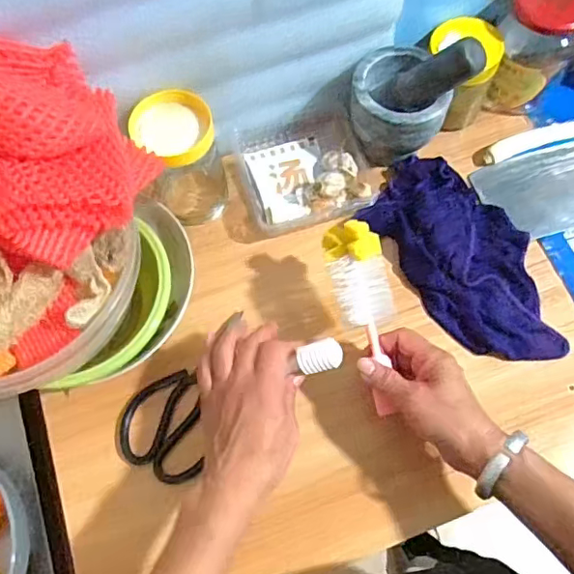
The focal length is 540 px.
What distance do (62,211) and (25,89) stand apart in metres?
0.09

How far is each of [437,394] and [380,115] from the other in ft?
1.10

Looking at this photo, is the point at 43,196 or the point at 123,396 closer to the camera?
the point at 43,196

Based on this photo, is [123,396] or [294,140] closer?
[123,396]

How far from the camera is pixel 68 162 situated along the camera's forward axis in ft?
1.43

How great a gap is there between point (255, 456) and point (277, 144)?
0.38m

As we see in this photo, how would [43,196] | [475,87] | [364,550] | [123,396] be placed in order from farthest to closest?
[475,87] > [123,396] > [364,550] > [43,196]

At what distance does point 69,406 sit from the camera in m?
0.55

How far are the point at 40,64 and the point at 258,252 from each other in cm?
28.3

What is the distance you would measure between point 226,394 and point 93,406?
0.594 ft

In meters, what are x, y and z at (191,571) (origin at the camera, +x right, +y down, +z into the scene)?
(-0.066, 0.199, 0.376)

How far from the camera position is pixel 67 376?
49.2 centimetres

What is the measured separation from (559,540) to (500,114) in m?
0.54

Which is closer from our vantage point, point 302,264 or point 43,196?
point 43,196

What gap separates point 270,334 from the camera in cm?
48.8

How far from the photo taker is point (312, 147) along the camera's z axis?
0.65m

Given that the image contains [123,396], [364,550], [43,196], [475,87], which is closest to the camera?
[43,196]

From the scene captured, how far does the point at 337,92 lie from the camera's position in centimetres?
62.4

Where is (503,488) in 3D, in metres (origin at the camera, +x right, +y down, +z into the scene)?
(0.168, 0.156, 0.418)

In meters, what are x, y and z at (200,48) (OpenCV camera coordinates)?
(-0.091, -0.251, 0.567)

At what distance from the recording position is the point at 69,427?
0.54 metres

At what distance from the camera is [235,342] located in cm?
49.3

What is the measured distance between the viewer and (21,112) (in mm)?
397
